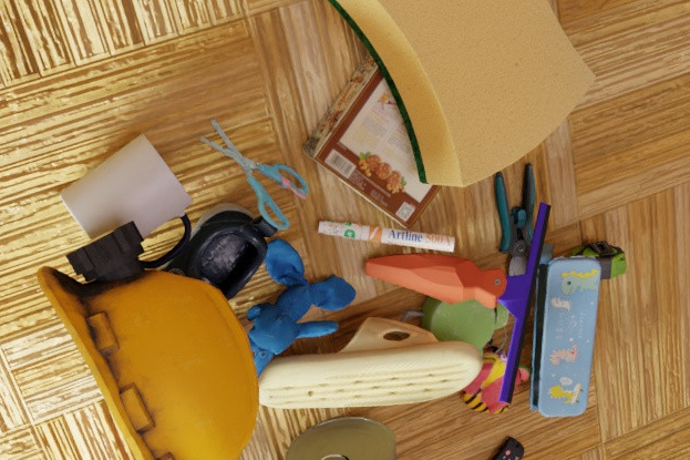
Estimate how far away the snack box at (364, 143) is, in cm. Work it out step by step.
Opposite edges: (329, 107), (439, 191)
True size across the view: about 14.4 cm
Size in pixels = sqrt((439 - 329)^2 + (191 - 107)^2) = 138 px
Focal length: about 1020 px
Distance from the camera = focal length * true size / size in pixels = 1020 * 14.4 / 138 = 106.4 cm
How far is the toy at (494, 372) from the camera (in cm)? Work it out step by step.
Opposite edges: (504, 353), (474, 410)
True size across the view: about 7.8 cm
Size in pixels = sqrt((504 - 474)^2 + (410 - 353)^2) = 64 px
Distance from the camera = focal length * true size / size in pixels = 1020 * 7.8 / 64 = 124.3 cm
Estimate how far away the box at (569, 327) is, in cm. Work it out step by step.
Opposite edges: (571, 256), (558, 417)
True size across the view: about 19.3 cm
Size in pixels = sqrt((571 - 558)^2 + (417 - 256)^2) = 162 px
Distance from the camera = focal length * true size / size in pixels = 1020 * 19.3 / 162 = 121.5 cm
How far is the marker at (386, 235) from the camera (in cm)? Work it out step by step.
Opposite edges: (317, 227), (454, 245)
True size across the view: about 14.8 cm
Size in pixels = sqrt((454 - 317)^2 + (245 - 227)^2) = 138 px
Distance from the camera = focal length * true size / size in pixels = 1020 * 14.8 / 138 = 109.4 cm
